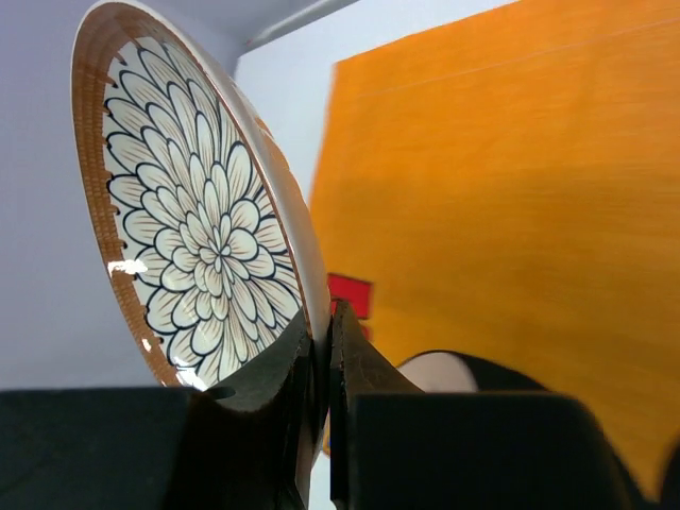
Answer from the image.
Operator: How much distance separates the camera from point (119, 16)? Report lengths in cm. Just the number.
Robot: 15.6
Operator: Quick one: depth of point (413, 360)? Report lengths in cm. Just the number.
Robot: 34.3
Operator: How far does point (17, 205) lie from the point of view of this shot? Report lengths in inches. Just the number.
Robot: 23.0
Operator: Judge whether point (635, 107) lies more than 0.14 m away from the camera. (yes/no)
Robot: Yes.
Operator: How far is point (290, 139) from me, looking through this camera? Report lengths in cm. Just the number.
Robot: 55.5
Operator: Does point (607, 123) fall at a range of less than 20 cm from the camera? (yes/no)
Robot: No.
